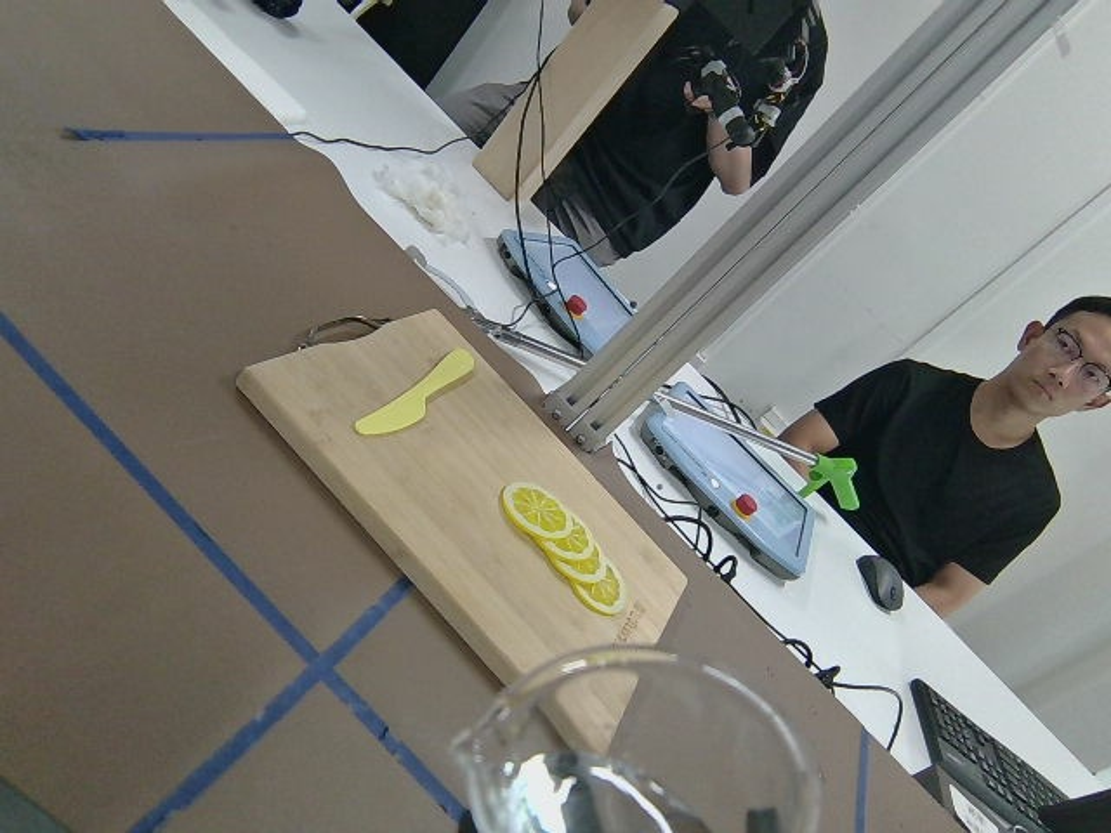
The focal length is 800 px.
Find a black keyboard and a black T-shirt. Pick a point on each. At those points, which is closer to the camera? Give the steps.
Black keyboard: at (978, 762), depth ≈ 108.4 cm
Black T-shirt: at (943, 495), depth ≈ 161.5 cm
Depths: 108.4 < 161.5
Closer to the camera: black keyboard
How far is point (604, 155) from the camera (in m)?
1.563
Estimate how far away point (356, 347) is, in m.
0.601
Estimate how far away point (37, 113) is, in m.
0.569
